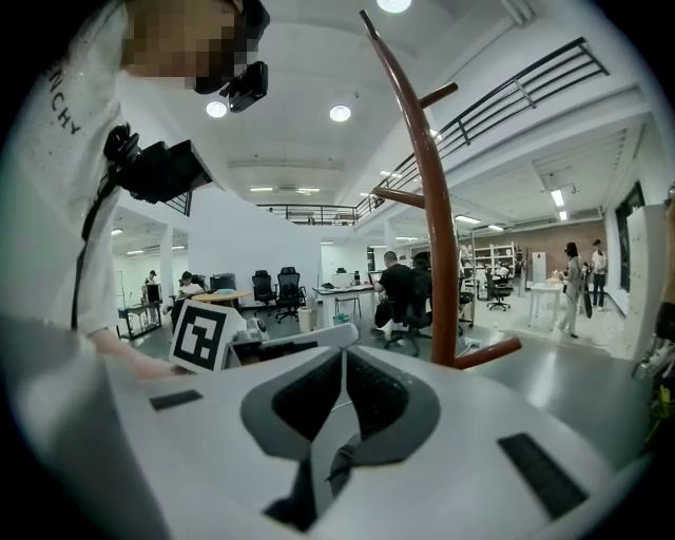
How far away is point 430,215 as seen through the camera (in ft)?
0.582

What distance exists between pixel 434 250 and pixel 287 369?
191 mm

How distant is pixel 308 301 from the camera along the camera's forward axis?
2.595 m

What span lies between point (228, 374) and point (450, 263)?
8.43 inches

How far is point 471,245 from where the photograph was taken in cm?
251.9

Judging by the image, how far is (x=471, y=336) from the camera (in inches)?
68.54

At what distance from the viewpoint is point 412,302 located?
166.2 centimetres

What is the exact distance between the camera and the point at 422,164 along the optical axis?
0.177 meters

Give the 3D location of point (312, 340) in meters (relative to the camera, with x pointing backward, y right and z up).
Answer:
(-0.149, -0.027, -0.072)

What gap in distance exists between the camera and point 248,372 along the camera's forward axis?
0.061m

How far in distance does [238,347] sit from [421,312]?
72.69 inches

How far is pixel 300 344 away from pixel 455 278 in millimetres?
183

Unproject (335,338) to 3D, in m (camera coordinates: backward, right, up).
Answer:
(-0.159, -0.005, -0.073)

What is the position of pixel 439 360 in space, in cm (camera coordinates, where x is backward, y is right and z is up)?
(-16.2, 12.2, -11.4)

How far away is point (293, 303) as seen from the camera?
3.384m

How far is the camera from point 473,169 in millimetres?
1837

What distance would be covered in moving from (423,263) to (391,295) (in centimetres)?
52.6

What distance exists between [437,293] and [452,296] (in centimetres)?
1.9
